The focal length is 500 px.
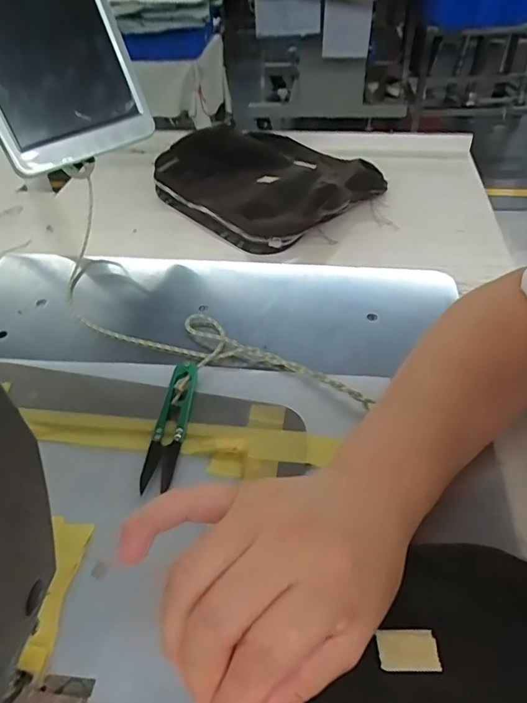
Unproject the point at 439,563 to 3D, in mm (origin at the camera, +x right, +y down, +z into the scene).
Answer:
(95, 115, 269)

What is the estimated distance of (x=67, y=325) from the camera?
435mm

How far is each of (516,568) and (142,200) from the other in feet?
1.834

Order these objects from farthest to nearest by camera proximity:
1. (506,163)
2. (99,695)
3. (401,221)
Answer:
(506,163) > (401,221) > (99,695)

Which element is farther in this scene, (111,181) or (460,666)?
(111,181)

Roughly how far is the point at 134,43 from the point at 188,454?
7.407 ft

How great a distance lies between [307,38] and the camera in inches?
89.64

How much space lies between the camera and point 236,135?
635 mm

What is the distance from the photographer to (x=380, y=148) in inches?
27.85

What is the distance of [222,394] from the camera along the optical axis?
37.1 centimetres

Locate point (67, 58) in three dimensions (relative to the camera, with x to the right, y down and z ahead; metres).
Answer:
(-0.184, -0.275, 0.467)

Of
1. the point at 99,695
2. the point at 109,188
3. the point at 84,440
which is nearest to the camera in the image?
the point at 99,695

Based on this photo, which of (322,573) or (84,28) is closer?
(322,573)

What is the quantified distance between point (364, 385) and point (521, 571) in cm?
14.9

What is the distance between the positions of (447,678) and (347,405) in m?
0.169

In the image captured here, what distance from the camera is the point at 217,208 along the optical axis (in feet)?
1.860

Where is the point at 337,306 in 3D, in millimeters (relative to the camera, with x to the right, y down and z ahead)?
(66, -40, 442)

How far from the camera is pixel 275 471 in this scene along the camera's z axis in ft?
1.064

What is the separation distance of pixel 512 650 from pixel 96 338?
355 millimetres

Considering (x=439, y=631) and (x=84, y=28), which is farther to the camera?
(x=84, y=28)

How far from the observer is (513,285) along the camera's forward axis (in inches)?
13.42

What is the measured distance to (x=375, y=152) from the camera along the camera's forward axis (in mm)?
709

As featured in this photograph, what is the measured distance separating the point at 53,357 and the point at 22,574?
0.280 metres
